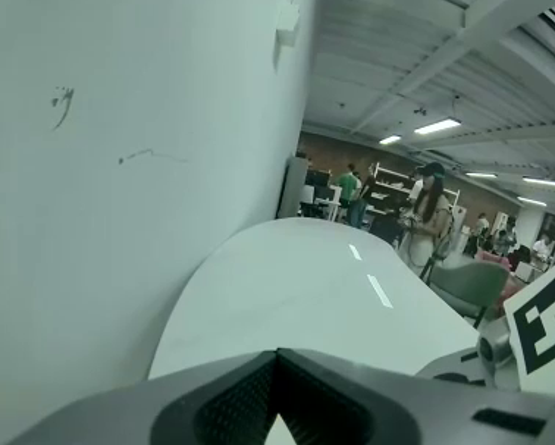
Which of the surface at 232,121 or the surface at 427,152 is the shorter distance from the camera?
the surface at 232,121
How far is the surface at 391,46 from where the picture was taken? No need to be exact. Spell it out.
two thousand millimetres
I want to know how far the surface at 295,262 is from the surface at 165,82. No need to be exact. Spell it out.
four hundred twelve millimetres
